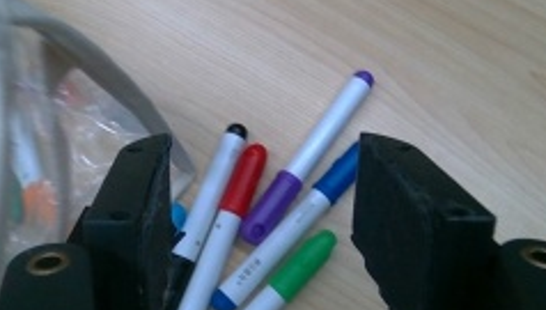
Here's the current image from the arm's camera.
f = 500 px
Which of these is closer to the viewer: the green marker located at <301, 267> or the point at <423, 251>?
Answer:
It looks like the point at <423, 251> is nearer.
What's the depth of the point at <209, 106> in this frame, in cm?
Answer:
About 32.9 centimetres from the camera.
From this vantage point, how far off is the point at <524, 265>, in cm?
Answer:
7.1 centimetres from the camera.
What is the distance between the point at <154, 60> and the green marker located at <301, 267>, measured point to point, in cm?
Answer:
About 16.9 centimetres, straight-line.
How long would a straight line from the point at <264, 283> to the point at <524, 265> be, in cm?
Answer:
~23.1 centimetres
